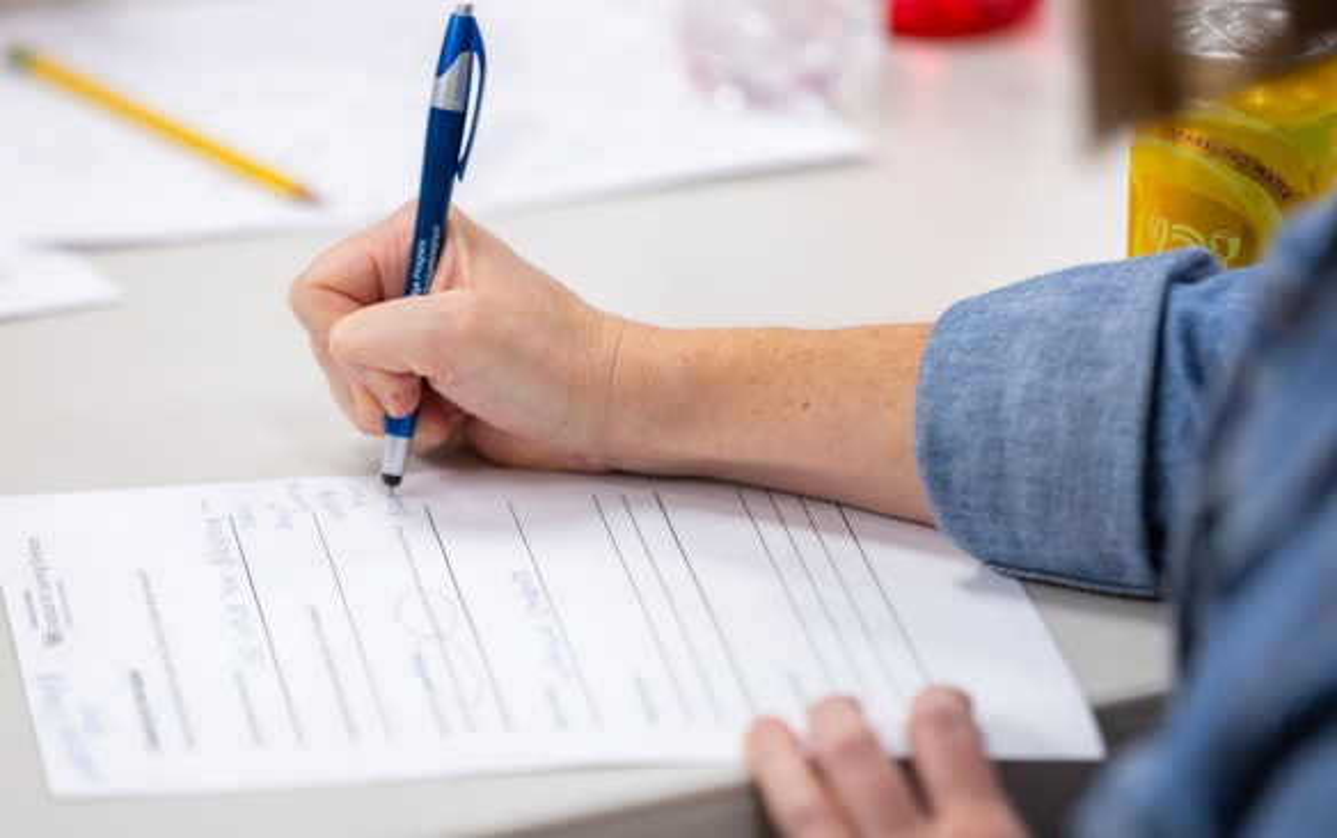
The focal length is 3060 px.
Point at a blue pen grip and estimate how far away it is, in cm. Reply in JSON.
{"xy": [431, 220], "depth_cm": 86.9}
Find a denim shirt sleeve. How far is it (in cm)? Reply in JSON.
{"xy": [1077, 415], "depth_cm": 79.8}
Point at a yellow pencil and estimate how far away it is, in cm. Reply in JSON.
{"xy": [154, 122], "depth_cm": 109.5}
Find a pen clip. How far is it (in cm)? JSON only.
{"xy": [477, 99], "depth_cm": 87.5}
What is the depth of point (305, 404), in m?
0.916
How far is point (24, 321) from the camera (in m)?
0.971
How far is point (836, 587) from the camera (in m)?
0.812
